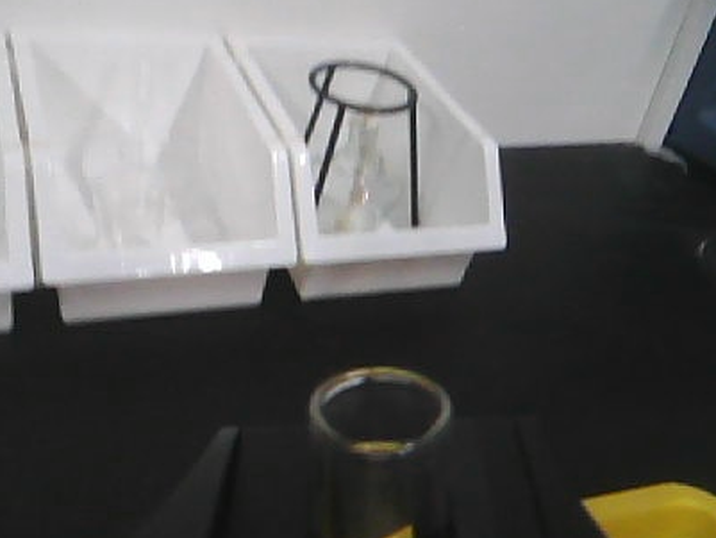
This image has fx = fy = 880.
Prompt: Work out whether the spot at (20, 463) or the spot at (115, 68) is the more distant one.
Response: spot at (115, 68)

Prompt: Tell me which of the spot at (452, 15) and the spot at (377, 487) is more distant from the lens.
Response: spot at (452, 15)

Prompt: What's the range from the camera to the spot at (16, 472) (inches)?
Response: 18.4

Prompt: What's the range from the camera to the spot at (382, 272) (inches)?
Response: 24.6

